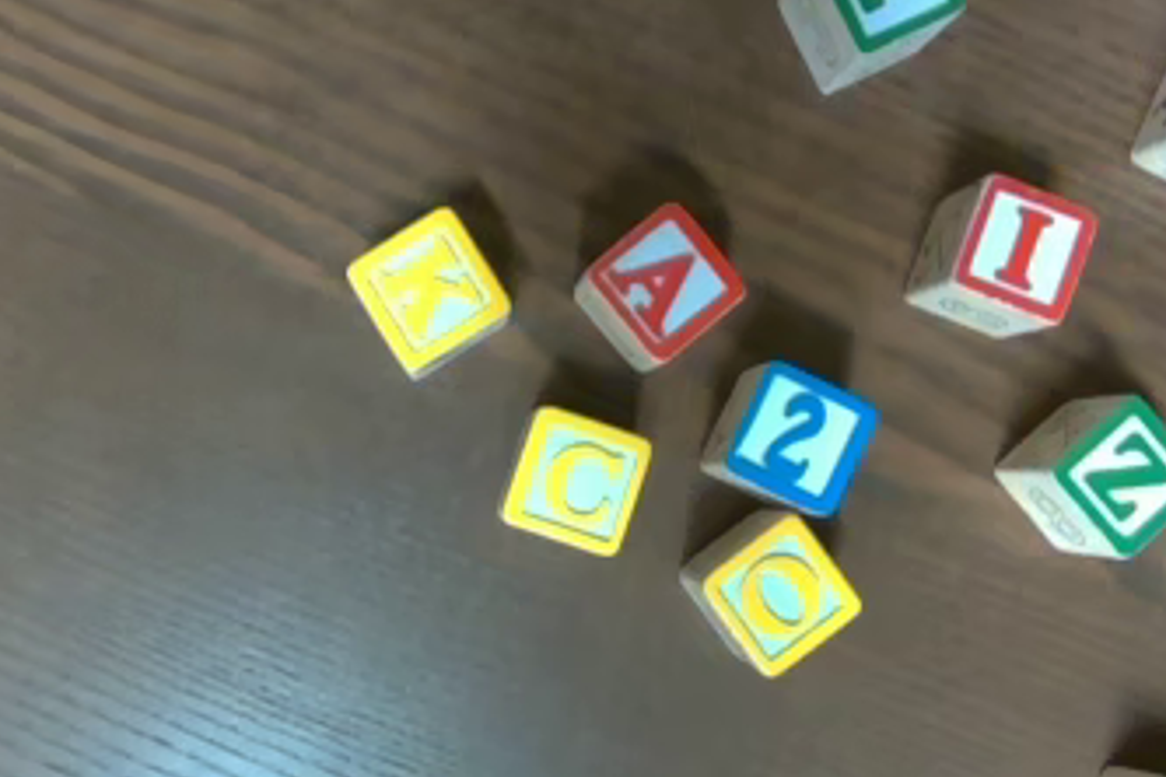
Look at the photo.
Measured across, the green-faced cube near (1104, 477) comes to 1.5 inches.
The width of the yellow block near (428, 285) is 1.2 inches.
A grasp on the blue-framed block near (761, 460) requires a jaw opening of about 1.2 inches.
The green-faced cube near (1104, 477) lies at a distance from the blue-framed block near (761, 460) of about 3.3 inches.
